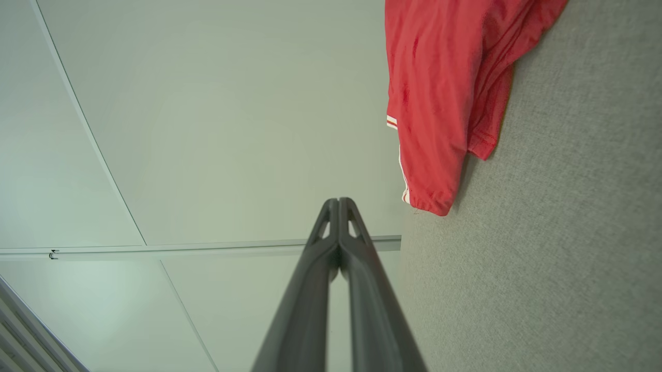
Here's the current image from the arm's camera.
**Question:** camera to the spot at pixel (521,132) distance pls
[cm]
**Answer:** Estimated at 15.3 cm.

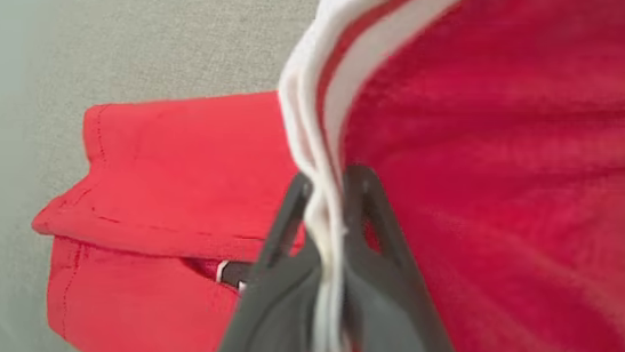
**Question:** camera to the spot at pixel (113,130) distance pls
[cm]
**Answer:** Estimated at 33.4 cm.

